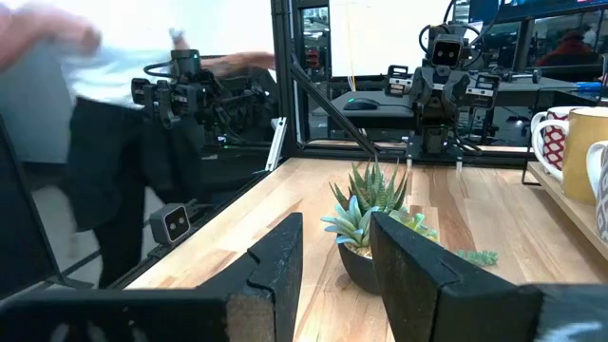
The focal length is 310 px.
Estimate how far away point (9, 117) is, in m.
3.398
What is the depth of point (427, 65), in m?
0.564
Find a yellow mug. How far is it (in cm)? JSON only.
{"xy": [585, 126], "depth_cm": 38.7}
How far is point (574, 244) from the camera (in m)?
0.401
